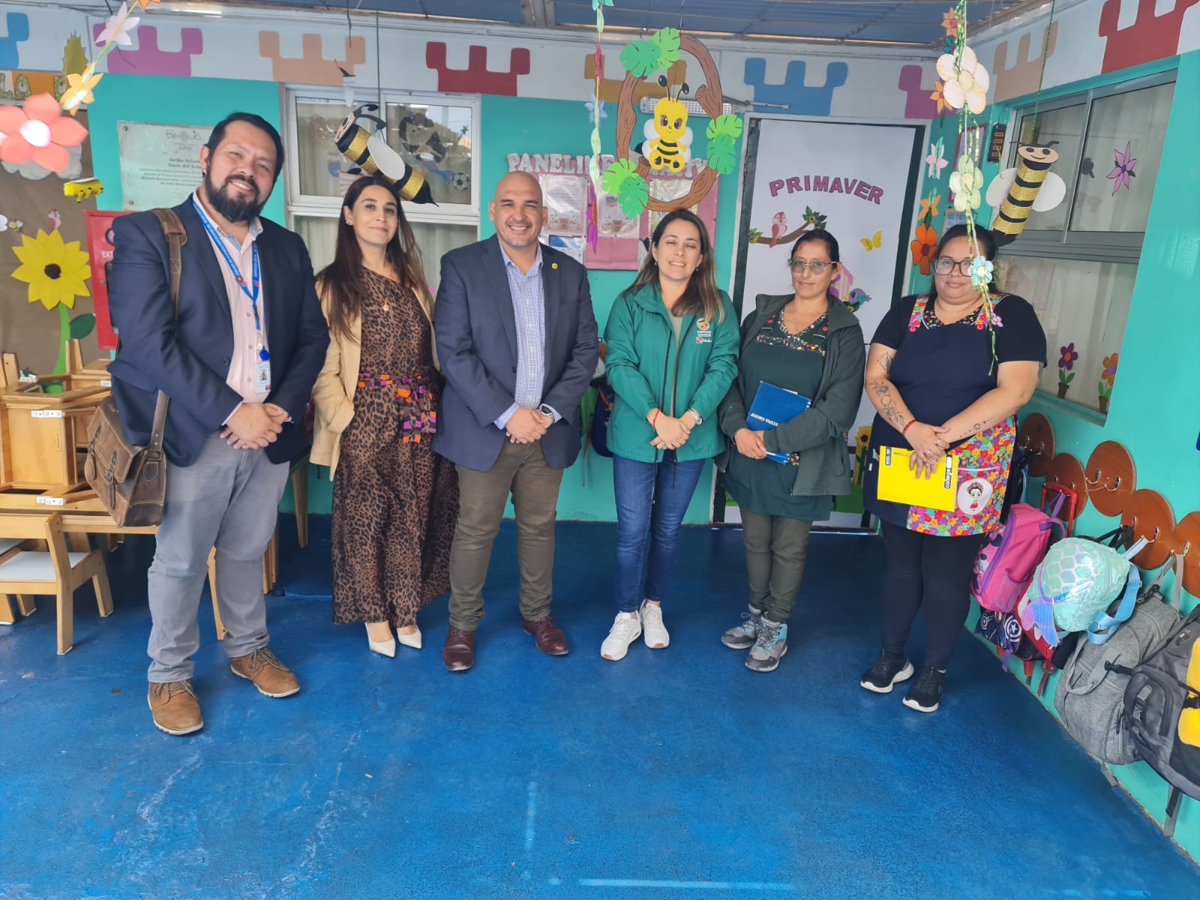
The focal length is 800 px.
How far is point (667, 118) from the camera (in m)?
2.81
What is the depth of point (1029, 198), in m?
2.46
